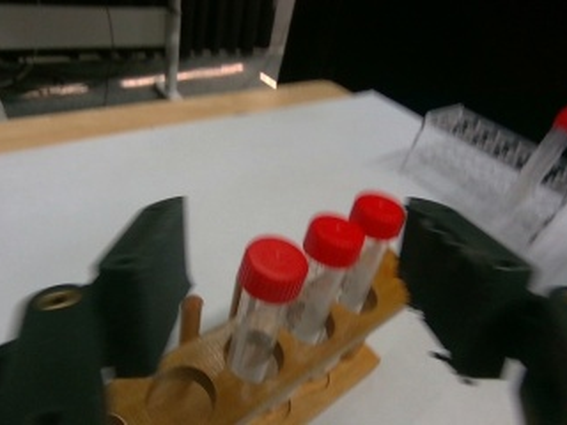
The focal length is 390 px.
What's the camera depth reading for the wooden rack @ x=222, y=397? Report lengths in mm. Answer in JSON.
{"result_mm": 129}

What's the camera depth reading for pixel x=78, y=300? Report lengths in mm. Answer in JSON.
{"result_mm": 63}

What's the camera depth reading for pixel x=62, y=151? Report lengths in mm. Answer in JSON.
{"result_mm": 350}

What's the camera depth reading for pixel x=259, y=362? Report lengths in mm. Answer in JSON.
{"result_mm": 134}

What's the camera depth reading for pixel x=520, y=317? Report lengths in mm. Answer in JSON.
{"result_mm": 71}

